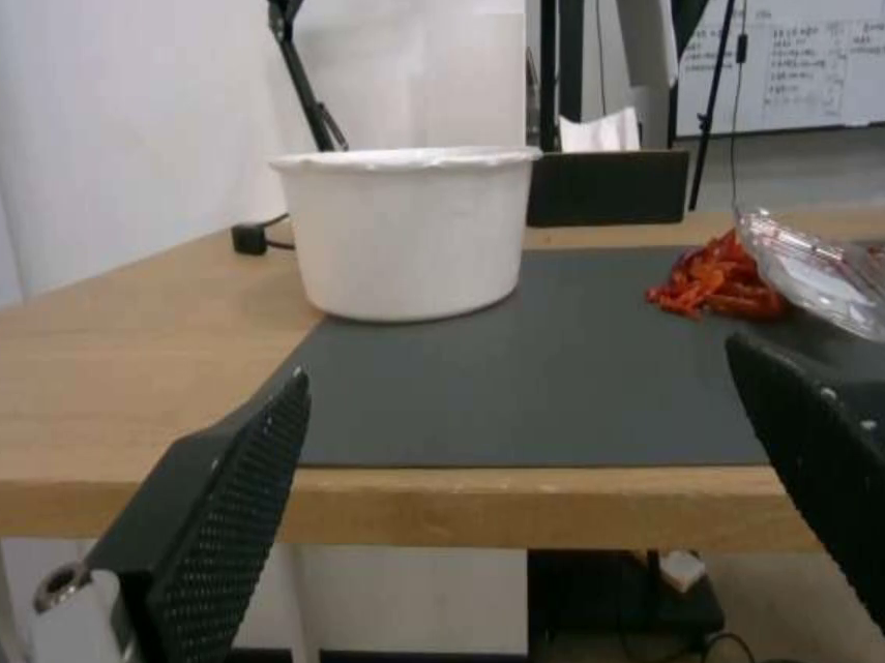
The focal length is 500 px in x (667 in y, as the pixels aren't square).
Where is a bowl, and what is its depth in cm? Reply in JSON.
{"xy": [412, 233], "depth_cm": 37.7}
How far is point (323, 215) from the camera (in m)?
0.387
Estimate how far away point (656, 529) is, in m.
0.270
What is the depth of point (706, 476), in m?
0.276
